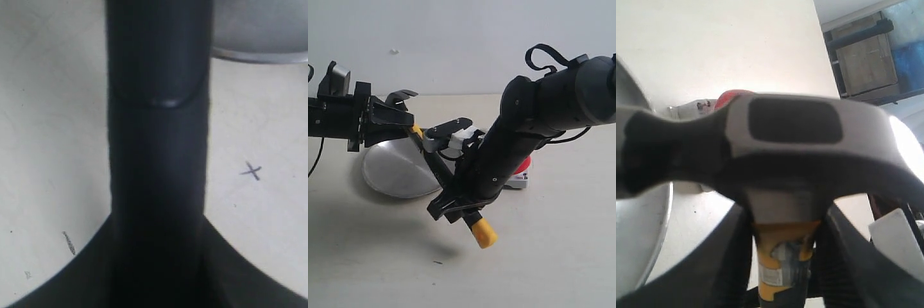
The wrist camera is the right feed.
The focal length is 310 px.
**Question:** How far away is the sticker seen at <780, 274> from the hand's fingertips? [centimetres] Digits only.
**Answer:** 1.9

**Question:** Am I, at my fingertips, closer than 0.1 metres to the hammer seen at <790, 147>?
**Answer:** yes

